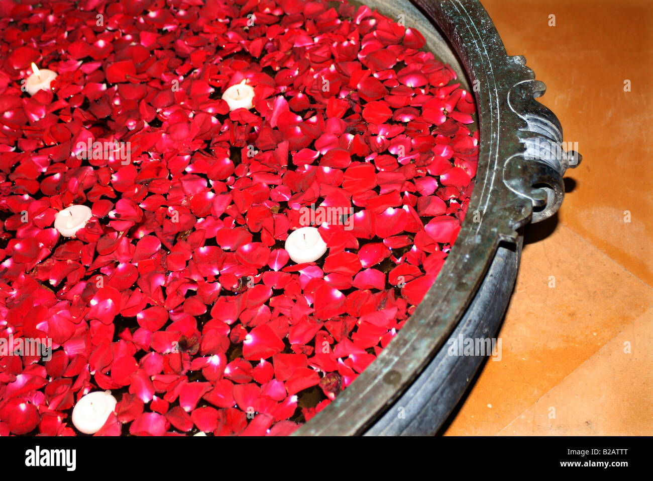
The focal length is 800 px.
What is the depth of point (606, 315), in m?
0.947
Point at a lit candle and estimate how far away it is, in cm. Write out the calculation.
Position in the image: (93, 411)
Opposite edges: (77, 428), (110, 391)
Size in the image = sqrt((110 - 77)^2 + (428 - 391)^2) = 50 px
True size: about 4.7 cm
Distance from the camera = focal length * true size / size in the image = 800 * 4.7 / 50 = 75.2 cm
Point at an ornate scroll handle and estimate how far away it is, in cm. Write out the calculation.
Position in the image: (537, 152)
Opposite edges: (523, 58), (545, 219)
Size in the image = sqrt((545 - 523)^2 + (219 - 58)^2) = 162 px
True size: about 15.0 cm
Distance from the camera = focal length * true size / size in the image = 800 * 15.0 / 162 = 74.1 cm
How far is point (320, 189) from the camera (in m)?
0.868
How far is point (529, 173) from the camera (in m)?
0.724
